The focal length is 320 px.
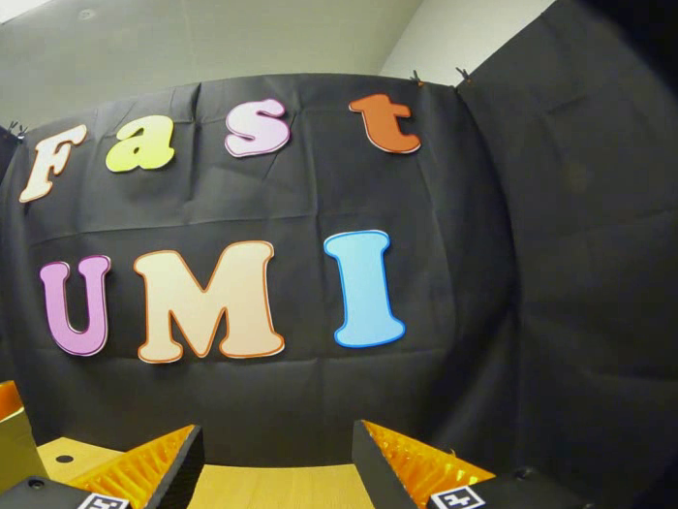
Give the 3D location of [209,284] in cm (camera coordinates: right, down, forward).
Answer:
(-31.2, 8.0, 69.5)

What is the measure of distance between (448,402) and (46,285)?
1.235 metres

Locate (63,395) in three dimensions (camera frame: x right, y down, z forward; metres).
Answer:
(-0.789, 0.454, 0.533)

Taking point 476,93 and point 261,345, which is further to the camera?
point 476,93

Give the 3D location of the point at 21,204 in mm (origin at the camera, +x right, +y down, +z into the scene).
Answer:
(-1137, -273, 664)

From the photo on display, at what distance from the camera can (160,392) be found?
59.8 centimetres

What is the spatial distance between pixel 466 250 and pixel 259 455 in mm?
803

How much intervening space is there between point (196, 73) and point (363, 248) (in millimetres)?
2295

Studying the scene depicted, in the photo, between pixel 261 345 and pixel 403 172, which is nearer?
pixel 261 345

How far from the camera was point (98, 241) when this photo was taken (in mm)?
680

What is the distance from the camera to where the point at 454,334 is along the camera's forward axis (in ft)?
2.346

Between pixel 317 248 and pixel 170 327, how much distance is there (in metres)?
0.428

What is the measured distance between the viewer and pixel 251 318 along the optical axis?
2.248ft

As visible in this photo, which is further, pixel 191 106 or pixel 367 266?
pixel 191 106

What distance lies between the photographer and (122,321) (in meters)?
0.631

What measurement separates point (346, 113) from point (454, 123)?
1.246ft

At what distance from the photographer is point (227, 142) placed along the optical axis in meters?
0.830

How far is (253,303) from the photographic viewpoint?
696 mm

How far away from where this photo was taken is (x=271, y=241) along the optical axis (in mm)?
750

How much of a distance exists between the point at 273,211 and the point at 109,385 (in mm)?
699

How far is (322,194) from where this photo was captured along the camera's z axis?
80.6 cm
